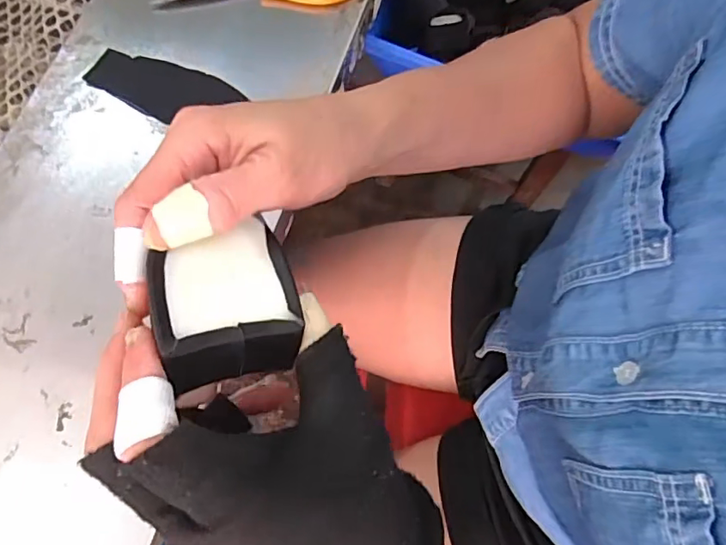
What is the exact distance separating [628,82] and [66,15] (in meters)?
0.459

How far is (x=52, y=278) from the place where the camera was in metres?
0.357

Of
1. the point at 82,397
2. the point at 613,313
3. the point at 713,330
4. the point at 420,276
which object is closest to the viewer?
the point at 713,330

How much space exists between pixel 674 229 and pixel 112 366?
22.5 centimetres

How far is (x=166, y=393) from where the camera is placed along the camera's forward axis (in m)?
0.169

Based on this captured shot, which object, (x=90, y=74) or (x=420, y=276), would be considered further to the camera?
(x=420, y=276)

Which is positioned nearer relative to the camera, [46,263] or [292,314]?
[292,314]

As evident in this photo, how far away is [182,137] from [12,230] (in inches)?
9.87

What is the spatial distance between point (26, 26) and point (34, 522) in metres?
0.416

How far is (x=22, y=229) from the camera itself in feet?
1.206

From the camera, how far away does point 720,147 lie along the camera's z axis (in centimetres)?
21.5

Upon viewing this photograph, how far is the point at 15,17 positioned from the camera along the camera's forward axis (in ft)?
1.495

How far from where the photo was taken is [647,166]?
0.238 m

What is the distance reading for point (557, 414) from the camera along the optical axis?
0.923ft

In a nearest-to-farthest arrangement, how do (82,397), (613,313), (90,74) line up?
(613,313) → (82,397) → (90,74)

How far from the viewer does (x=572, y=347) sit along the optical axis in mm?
275

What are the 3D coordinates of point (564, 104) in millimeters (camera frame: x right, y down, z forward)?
(118, -100, 317)

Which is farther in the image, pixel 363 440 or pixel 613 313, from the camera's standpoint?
pixel 613 313

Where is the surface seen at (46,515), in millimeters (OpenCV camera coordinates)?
(-194, 149, 317)

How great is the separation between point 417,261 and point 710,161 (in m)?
0.311

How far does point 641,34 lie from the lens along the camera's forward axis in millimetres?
288

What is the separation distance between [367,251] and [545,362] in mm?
253

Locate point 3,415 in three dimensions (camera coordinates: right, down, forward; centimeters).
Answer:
(-23.5, 9.3, 33.2)
